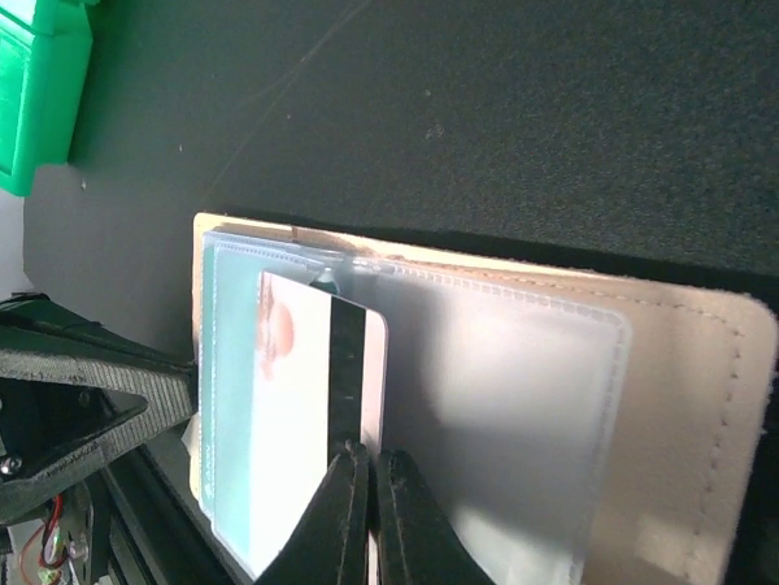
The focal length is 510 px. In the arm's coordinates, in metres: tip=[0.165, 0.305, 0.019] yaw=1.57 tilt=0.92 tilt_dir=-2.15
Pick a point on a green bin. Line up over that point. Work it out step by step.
Green bin: at (18, 40)
Spot straight below the gripper: (373, 479)
Error right in the image ≈ -0.236 m
Error up in the image ≈ 0.167 m
Image right, in the arm's axes = (cos(yaw), sin(yaw)) = (cos(1.57), sin(1.57)) = (0.001, 1.000)
Image up, in the arm's axes = (-sin(yaw), cos(yaw)) = (-1.000, 0.001)
Move = error right × image right + error up × image up = -0.236 × (0.001, 1.000) + 0.167 × (-1.000, 0.001) = (-0.167, -0.236) m
Goal = tip + move = (0.165, 0.305) + (-0.167, -0.236) = (-0.002, 0.069) m
Length of the move = √((-0.167)² + (-0.236)²) = 0.289 m
Already lined up (within 0.02 m)? 0.289 ≥ 0.02, so no
